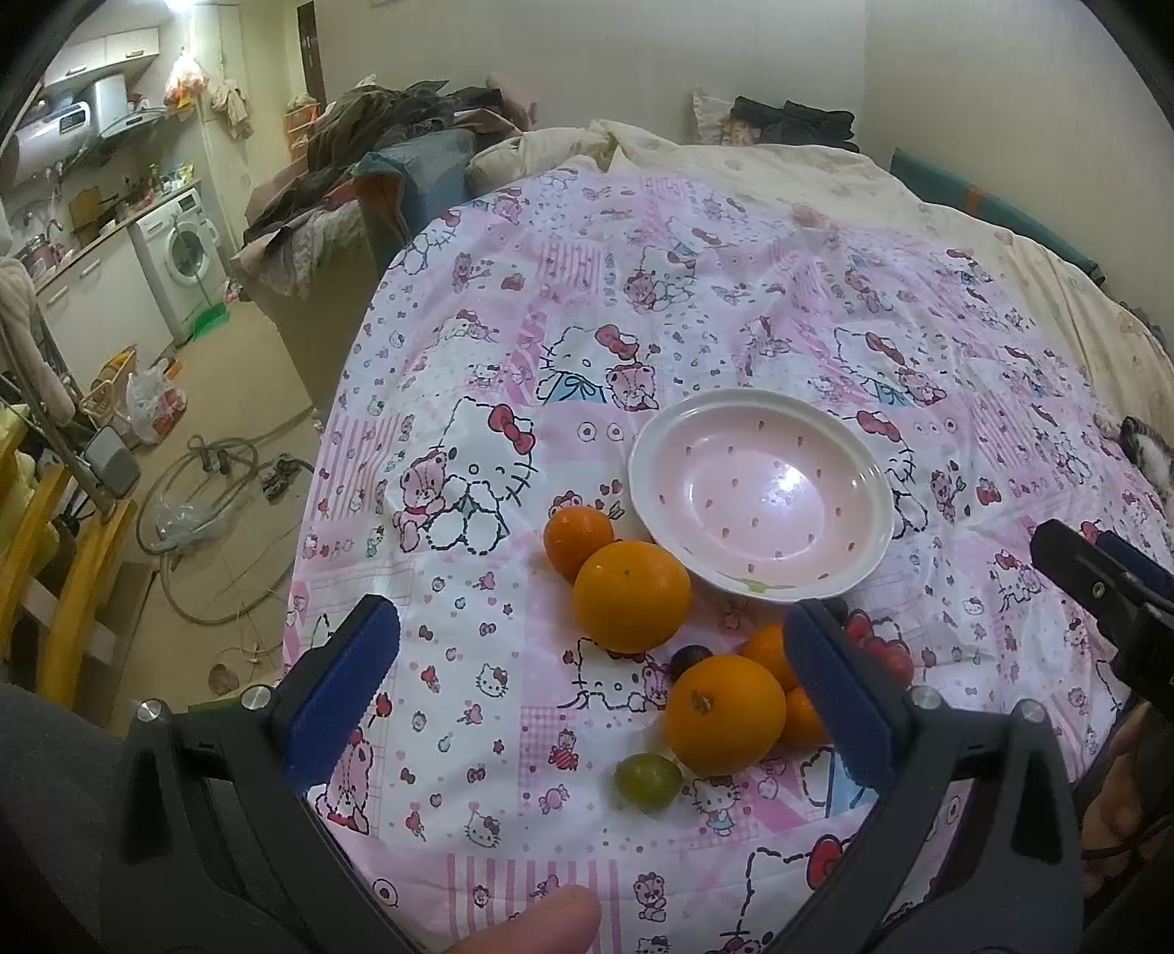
**Standing equally far from each, which of the large orange at column 629, row 601 or the green fruit at column 650, row 780 would call for the shorter focal length to fill the shot?**
the large orange

**If you moved each item into the custom-cut foam slot meant for the other, which would drop in easily, the large orange at column 629, row 601 or the green fruit at column 650, row 780?**
the green fruit

